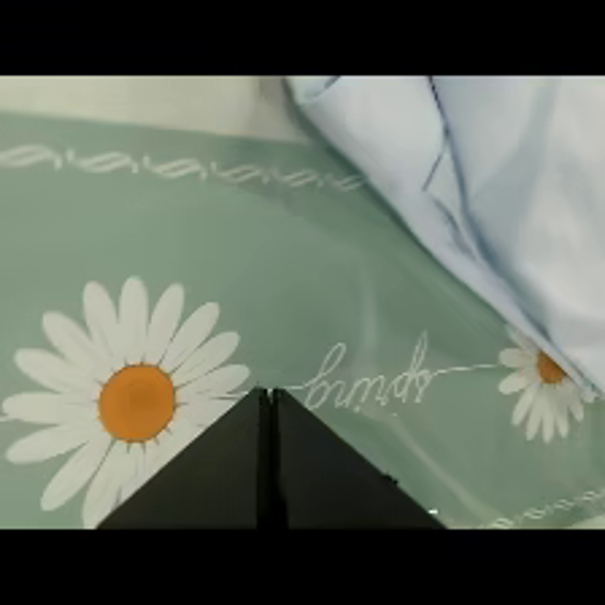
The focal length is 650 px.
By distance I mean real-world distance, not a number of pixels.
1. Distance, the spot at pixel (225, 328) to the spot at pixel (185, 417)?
The distance separating the spot at pixel (225, 328) and the spot at pixel (185, 417) is roughly 4.8 cm.
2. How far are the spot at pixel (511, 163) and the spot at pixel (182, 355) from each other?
The spot at pixel (511, 163) and the spot at pixel (182, 355) sit about 25.9 cm from each other.
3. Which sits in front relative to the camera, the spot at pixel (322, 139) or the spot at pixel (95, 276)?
For the spot at pixel (322, 139) versus the spot at pixel (95, 276), closer to the camera is the spot at pixel (95, 276).
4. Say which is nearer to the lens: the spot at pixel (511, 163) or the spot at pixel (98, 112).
Measured from the camera, the closer of the spot at pixel (511, 163) and the spot at pixel (98, 112) is the spot at pixel (98, 112).
